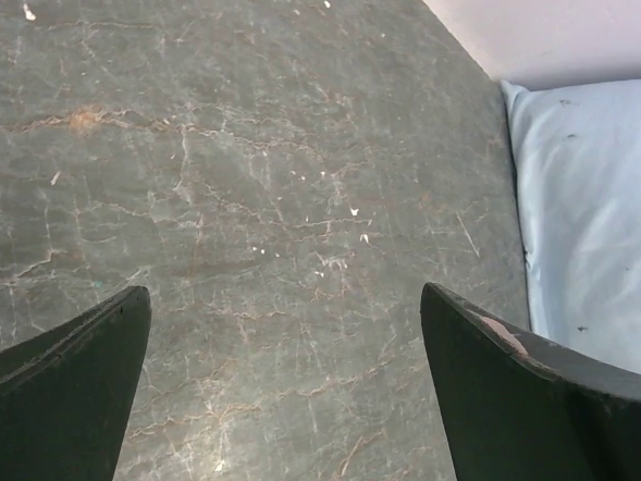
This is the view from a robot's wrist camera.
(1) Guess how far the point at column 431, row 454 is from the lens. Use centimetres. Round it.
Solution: About 42cm
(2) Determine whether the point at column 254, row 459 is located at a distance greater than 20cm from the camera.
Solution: Yep
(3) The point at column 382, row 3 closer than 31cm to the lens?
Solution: Nope
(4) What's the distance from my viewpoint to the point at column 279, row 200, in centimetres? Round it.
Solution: About 34cm
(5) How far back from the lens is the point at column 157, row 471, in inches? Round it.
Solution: About 9in
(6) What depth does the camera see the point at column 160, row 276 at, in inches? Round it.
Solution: About 10in
